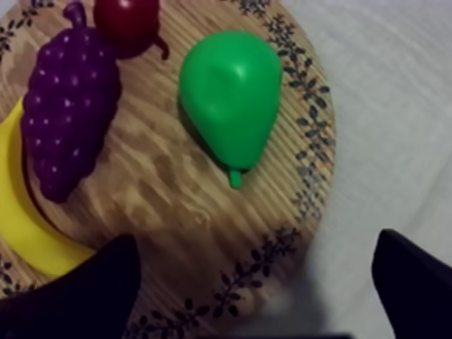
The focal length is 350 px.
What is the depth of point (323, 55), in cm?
26.9
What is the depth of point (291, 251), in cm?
23.5
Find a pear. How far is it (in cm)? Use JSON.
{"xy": [230, 94], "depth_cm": 19.7}
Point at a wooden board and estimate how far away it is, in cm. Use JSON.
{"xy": [176, 225], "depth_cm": 24.4}
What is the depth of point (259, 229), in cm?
24.0
